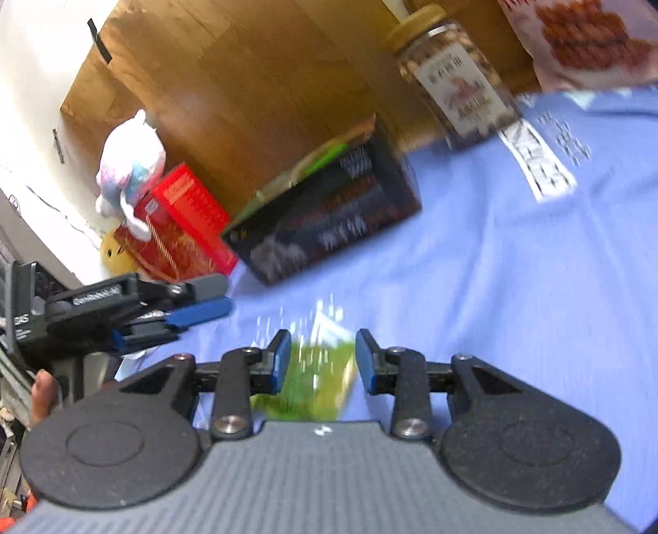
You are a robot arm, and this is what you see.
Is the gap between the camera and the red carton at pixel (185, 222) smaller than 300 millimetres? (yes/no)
no
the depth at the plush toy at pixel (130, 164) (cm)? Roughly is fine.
39 centimetres
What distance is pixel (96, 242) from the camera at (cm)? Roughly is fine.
71 centimetres
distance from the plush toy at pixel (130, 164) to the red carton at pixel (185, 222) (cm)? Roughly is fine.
13 centimetres
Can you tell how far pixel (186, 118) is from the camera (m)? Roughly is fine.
0.44 metres
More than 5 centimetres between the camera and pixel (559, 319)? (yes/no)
yes
